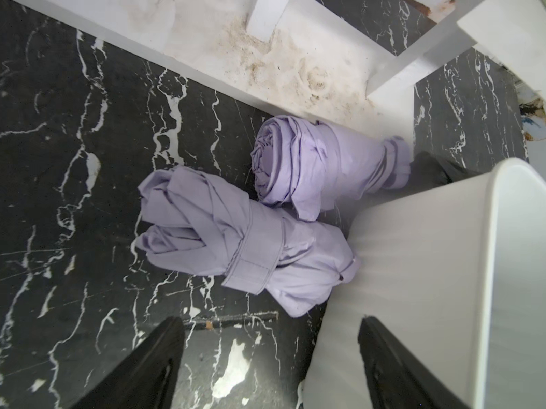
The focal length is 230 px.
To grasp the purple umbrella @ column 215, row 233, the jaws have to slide left.
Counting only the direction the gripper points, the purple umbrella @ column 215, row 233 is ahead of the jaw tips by 56 mm.
